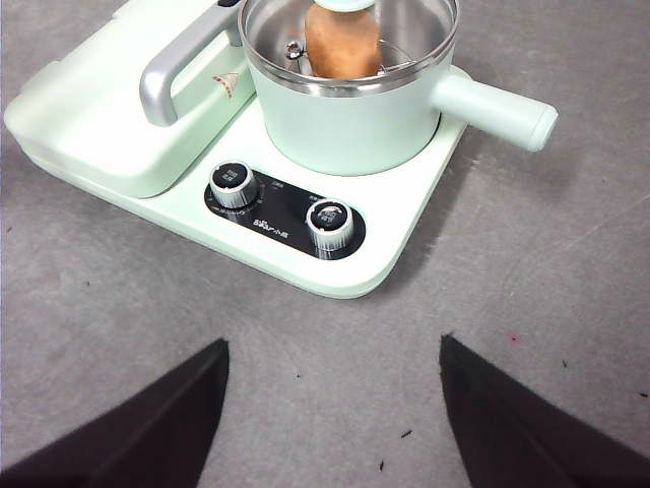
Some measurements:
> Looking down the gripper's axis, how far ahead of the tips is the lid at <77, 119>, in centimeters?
27.9 centimeters from the fingertips.
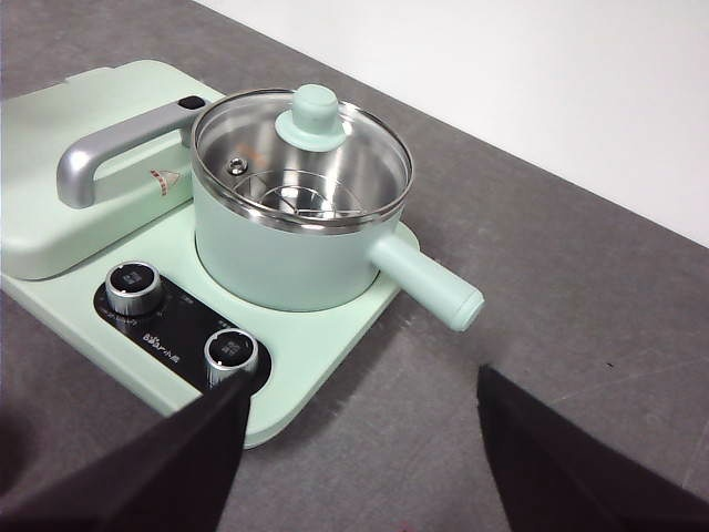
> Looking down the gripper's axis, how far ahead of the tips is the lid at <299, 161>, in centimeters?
26.5 centimeters from the fingertips.
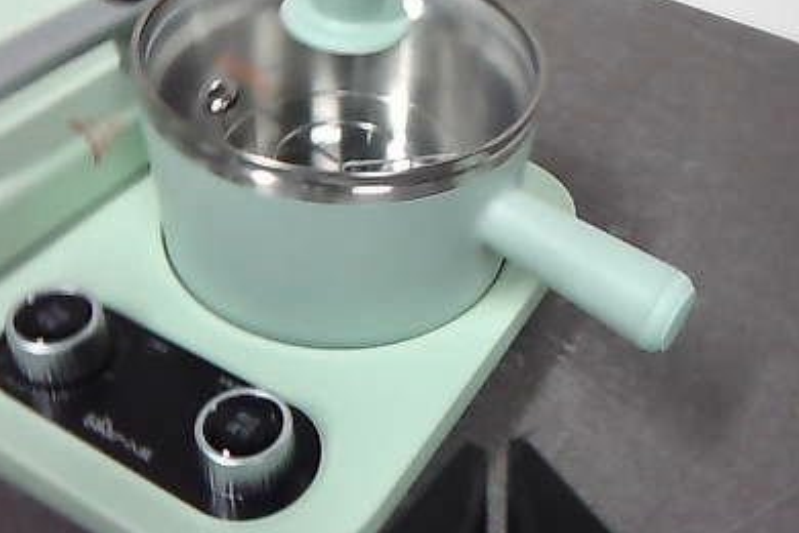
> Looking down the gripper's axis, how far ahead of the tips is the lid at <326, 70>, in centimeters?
26.1 centimeters from the fingertips.
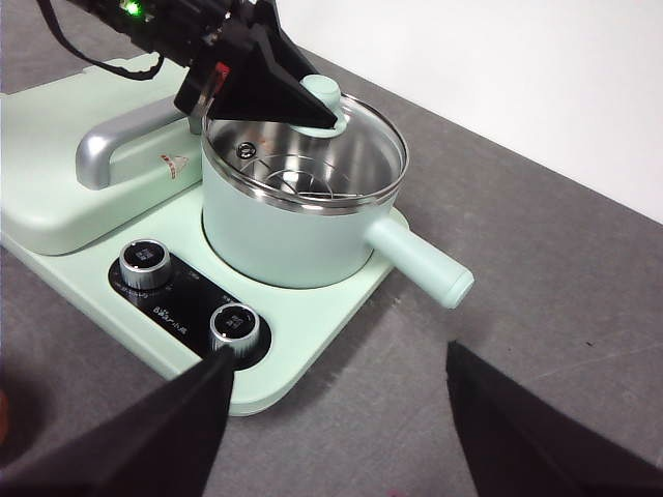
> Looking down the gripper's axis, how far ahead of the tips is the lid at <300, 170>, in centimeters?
28.9 centimeters from the fingertips.
